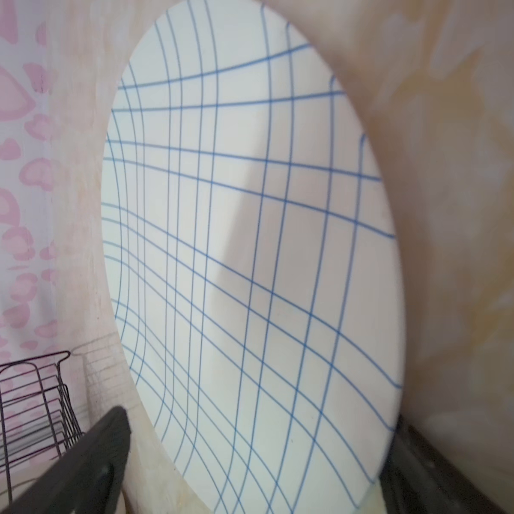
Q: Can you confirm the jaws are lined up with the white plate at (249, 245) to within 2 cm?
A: no
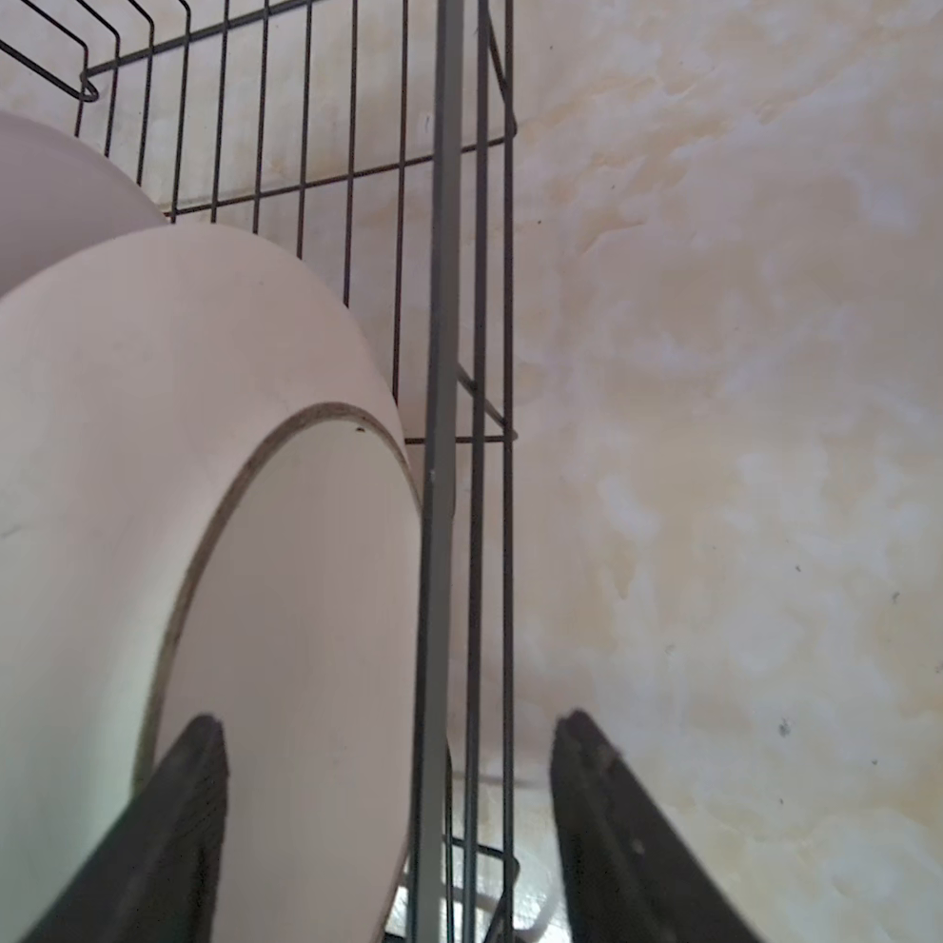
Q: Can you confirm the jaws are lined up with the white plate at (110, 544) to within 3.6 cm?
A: no
